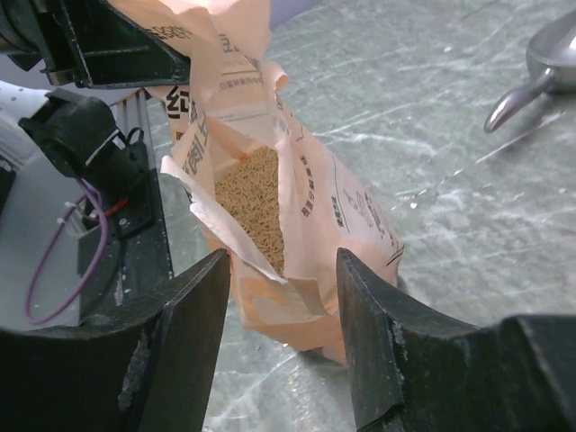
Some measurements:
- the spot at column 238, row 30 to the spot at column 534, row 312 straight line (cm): 26.7
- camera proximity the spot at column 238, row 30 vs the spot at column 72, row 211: spot at column 238, row 30
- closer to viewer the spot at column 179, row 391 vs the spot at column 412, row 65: spot at column 179, row 391
